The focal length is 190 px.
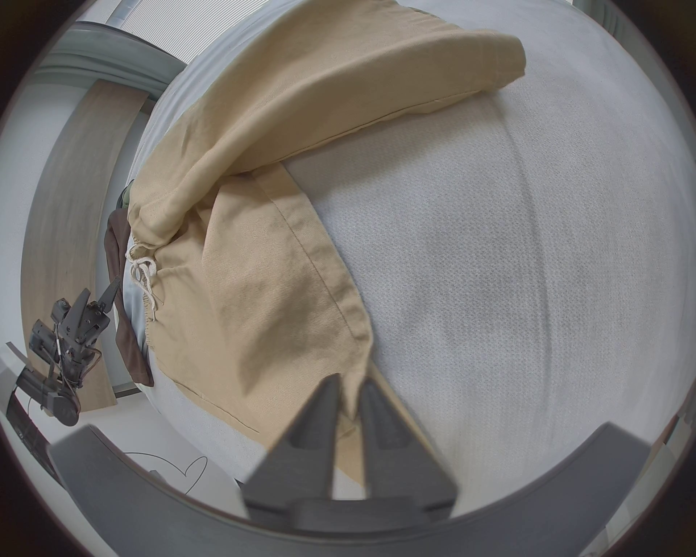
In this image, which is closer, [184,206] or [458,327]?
[458,327]

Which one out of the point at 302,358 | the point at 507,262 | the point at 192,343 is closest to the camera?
the point at 507,262

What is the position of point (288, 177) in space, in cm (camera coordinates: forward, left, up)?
(10.4, 3.6, 6.2)

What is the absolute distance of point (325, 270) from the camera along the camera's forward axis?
94 mm

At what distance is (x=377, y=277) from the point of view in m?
0.10

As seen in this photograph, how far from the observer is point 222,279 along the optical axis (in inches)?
3.40

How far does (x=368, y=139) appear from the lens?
93mm

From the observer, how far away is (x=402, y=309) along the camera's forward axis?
0.09 meters

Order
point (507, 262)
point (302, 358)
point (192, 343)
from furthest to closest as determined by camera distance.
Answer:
point (192, 343) > point (302, 358) > point (507, 262)

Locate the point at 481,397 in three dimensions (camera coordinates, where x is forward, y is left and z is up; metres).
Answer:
(0.074, -0.069, -0.062)

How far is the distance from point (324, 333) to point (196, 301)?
0.13 meters

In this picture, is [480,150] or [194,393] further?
[194,393]

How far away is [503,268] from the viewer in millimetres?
73

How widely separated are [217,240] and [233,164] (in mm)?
53

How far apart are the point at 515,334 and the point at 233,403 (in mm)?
222

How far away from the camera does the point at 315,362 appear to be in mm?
93

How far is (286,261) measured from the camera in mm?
89

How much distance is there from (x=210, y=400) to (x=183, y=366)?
6.1cm

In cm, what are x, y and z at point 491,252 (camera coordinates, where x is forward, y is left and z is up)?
(7.5, -6.8, 1.2)

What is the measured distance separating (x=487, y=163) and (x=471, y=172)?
1.1cm

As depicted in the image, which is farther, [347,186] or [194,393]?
[194,393]

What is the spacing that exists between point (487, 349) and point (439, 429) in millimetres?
54

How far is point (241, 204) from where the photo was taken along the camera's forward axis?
95 mm
